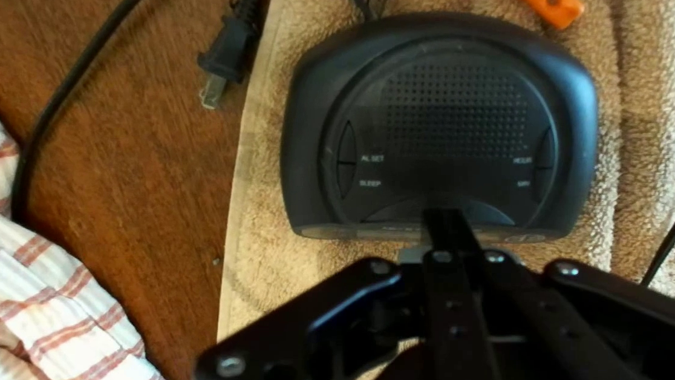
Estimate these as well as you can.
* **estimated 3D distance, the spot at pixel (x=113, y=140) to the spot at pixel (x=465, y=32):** 17.4 cm.
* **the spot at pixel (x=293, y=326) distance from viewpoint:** 9.7 cm.
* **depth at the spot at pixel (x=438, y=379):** 7.3 cm.
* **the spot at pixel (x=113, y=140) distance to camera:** 22.6 cm.
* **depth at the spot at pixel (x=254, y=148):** 22.1 cm.
